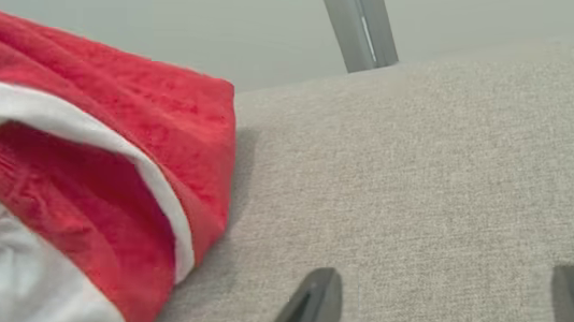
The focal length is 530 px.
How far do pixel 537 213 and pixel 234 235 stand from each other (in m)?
0.14

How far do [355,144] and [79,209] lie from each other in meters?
0.14

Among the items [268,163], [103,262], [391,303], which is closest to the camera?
[391,303]

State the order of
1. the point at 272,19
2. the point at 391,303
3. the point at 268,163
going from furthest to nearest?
the point at 272,19 > the point at 268,163 > the point at 391,303

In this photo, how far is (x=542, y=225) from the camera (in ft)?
0.63

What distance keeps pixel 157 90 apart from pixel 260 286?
11.8 cm

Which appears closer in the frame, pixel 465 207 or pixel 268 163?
pixel 465 207

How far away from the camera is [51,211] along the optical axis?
203mm

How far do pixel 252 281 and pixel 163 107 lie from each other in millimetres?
100

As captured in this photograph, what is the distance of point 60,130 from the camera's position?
19.8 centimetres

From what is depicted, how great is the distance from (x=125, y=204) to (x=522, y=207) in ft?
0.52

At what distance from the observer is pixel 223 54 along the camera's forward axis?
0.78 m

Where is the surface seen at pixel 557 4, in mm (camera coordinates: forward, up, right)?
(614, 194, 323)

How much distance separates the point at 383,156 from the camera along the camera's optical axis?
27.6 centimetres

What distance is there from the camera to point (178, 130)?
26.6cm

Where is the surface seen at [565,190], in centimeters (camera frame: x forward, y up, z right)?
(20.6, -1.1, 11.7)

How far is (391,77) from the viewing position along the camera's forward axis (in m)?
0.38

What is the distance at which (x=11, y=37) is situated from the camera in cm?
23.3

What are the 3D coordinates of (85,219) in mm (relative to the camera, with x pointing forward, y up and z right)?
(211, -22, -70)

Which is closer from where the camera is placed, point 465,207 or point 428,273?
point 428,273

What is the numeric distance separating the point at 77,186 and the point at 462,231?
0.14m

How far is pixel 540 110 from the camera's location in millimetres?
265
